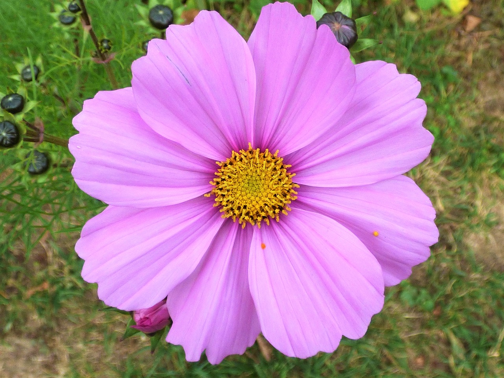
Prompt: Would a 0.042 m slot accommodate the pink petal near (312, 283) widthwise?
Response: Yes.

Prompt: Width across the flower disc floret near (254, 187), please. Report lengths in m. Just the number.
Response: 0.019

